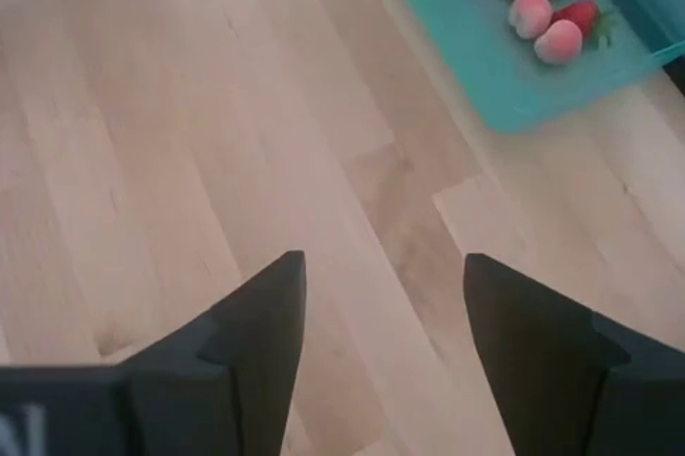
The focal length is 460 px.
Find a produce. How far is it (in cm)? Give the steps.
Pixel: (533, 10)
Opposite edges: (515, 0), (545, 30)
Size in the image = sqrt((545 - 515)**2 + (30 - 0)**2) = 42 px
Real size ~ 3.5 cm
Depth = focal length * real size / size in the image = 460 * 3.5 / 42 = 38.3 cm
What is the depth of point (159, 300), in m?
0.289
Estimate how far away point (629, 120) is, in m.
0.365
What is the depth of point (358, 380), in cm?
28.6
